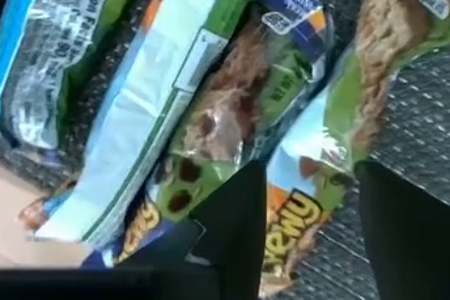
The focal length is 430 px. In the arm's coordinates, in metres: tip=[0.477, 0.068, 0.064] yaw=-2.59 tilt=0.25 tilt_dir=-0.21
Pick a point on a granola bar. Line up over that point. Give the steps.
Granola bar: pixel (304, 208)
Where the gripper would land: (320, 154)
Offset right in the image ≈ -0.005 m
Offset up in the image ≈ -0.019 m
Image right, in the arm's axes = (cos(yaw), sin(yaw)) = (cos(-2.59), sin(-2.59)) = (-0.852, -0.524)
Image up, in the arm's axes = (-sin(yaw), cos(yaw)) = (0.524, -0.852)
Move = offset right × image right + offset up × image up = -0.005 × (-0.852, -0.524) + (-0.019) × (0.524, -0.852) = (-0.006, 0.019) m
Goal = tip + move = (0.477, 0.068) + (-0.006, 0.019) = (0.471, 0.087) m
Length of the move = √((-0.006)² + 0.019²) = 0.01992 m
Lined up before moving (within 0.02 m)? 0.01992 < 0.02, so yes
